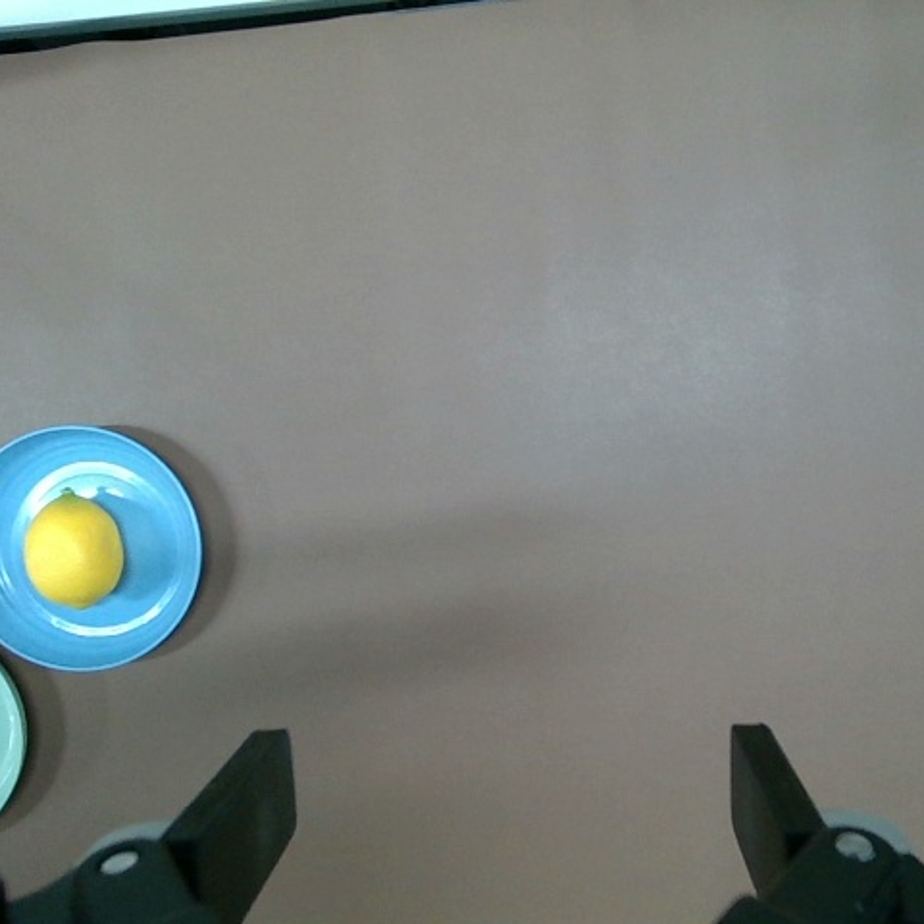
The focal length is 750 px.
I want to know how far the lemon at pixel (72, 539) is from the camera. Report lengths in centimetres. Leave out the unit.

55.4

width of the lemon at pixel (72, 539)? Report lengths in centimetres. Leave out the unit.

7.7

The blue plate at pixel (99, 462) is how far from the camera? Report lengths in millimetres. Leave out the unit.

604

